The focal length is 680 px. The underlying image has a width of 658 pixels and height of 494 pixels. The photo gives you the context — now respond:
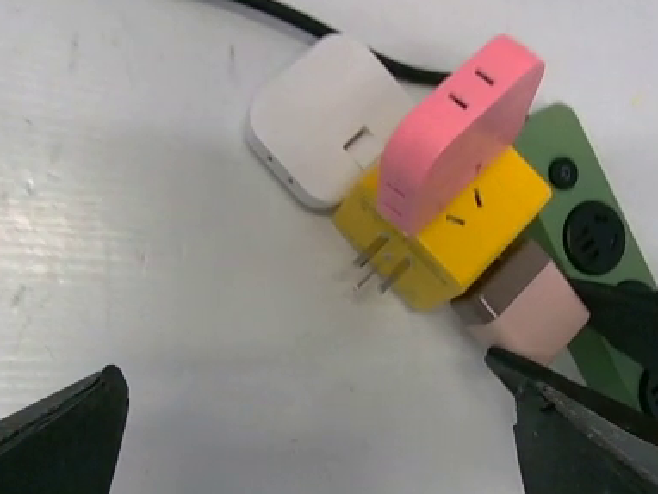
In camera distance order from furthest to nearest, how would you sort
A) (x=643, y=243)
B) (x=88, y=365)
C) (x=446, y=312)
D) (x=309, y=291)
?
(x=643, y=243) > (x=446, y=312) > (x=309, y=291) > (x=88, y=365)

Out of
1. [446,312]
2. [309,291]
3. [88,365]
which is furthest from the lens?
[446,312]

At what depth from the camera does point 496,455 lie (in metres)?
0.33

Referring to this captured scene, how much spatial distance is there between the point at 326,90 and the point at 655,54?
0.21 m

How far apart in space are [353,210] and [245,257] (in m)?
0.05

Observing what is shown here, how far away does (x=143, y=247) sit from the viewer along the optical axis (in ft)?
0.94

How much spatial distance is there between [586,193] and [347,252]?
121mm

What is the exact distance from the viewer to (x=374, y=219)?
0.28m

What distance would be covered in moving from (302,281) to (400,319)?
5.2 centimetres

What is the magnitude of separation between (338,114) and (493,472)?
0.19m

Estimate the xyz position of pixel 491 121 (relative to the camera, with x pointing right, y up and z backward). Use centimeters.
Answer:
(5.3, 4.1, -22.4)

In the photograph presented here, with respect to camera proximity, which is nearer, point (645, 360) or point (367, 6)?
point (645, 360)

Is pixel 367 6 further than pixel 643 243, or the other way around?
pixel 643 243

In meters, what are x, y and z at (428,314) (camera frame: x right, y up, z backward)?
(0.048, -0.033, -0.326)

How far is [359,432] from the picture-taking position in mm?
309

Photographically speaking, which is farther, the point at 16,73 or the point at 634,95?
the point at 634,95

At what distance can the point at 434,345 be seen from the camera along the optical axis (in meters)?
0.33

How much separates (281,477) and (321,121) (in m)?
0.16

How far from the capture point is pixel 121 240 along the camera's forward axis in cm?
28.3

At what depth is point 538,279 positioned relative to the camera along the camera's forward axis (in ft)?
0.90

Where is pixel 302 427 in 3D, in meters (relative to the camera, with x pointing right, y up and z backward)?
(-0.012, -0.082, -0.300)

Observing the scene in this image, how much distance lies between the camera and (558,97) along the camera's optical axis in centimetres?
36.1

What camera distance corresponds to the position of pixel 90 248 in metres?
0.28
